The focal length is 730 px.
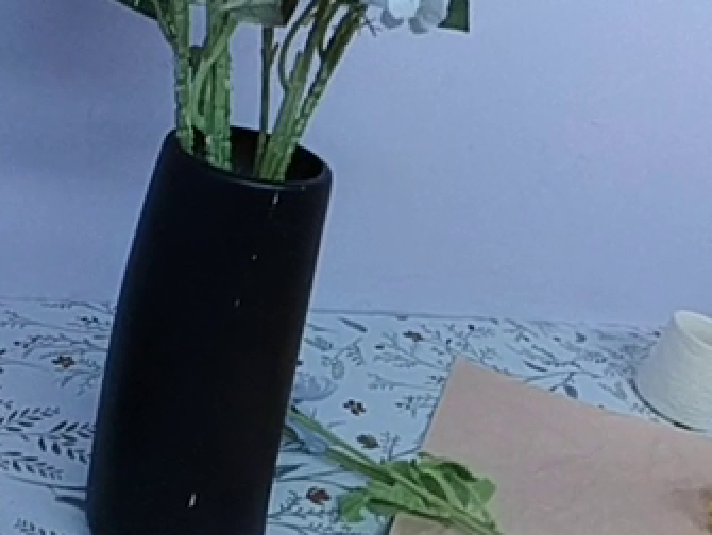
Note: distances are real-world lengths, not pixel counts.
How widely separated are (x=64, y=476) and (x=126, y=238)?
21.9 cm

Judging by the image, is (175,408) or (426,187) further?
(426,187)

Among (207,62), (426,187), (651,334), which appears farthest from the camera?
(651,334)

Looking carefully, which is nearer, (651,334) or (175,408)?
(175,408)

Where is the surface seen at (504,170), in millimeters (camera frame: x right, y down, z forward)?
(137, -90, 659)

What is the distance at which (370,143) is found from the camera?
59.4 centimetres

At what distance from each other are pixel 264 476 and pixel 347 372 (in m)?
0.240

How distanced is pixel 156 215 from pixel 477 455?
32.9 cm

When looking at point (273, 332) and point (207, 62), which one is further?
point (273, 332)

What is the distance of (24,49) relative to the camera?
45.3 cm

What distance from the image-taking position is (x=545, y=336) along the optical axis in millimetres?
736

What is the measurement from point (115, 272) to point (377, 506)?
0.920 feet

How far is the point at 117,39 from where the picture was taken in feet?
1.563

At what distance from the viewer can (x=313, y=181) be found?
277 mm

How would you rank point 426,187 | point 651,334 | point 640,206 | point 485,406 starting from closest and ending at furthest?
point 485,406
point 426,187
point 640,206
point 651,334

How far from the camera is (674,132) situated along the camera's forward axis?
721 millimetres

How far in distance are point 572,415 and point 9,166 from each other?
49.7 centimetres

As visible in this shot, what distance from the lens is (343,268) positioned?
0.642m

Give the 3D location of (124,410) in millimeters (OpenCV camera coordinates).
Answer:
(-101, 61, 298)

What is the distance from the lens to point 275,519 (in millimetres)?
399

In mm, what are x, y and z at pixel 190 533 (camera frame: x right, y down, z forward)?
(-79, 123, 316)

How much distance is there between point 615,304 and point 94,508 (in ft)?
2.133

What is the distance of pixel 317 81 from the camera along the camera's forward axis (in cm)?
30.8
